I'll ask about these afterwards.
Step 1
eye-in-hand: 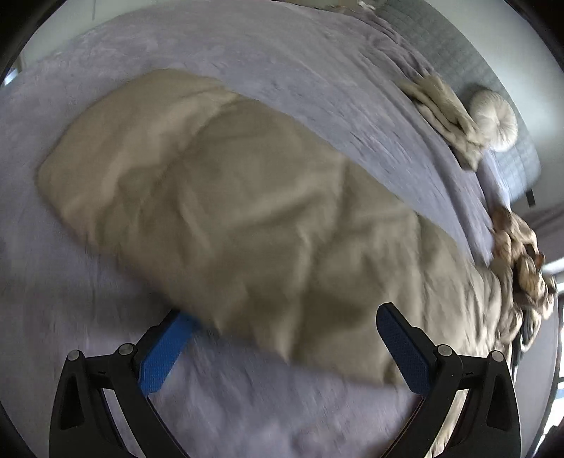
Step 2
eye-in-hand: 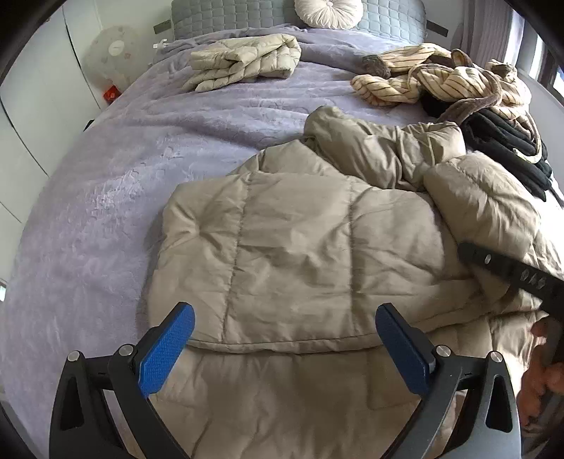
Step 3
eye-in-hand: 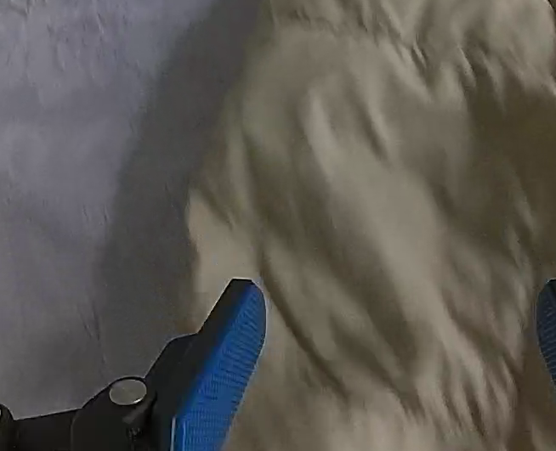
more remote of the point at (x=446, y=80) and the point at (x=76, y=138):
The point at (x=76, y=138)
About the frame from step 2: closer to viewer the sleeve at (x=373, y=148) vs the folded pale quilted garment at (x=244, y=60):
The sleeve
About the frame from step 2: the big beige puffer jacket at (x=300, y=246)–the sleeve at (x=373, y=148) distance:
0.143 meters
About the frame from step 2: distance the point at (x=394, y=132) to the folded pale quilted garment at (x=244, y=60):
0.443 meters
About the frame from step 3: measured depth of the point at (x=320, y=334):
0.155 meters
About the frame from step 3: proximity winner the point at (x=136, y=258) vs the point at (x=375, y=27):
The point at (x=375, y=27)
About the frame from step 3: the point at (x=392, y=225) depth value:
0.155 meters
